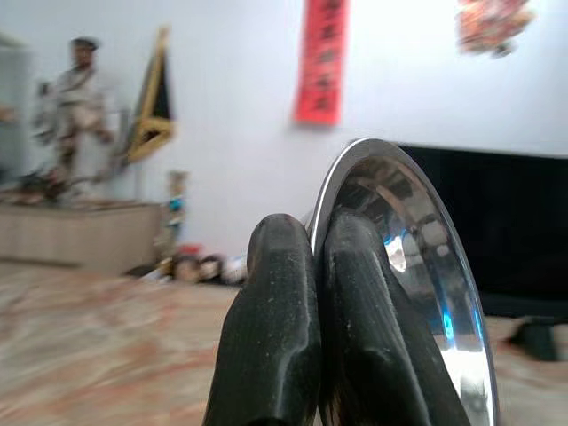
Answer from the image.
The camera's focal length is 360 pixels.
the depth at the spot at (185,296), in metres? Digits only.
0.888

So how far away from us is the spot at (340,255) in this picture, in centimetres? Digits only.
7.5

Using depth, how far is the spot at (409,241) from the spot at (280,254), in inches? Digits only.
5.6

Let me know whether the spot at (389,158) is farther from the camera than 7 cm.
yes

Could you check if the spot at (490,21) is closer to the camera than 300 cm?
yes

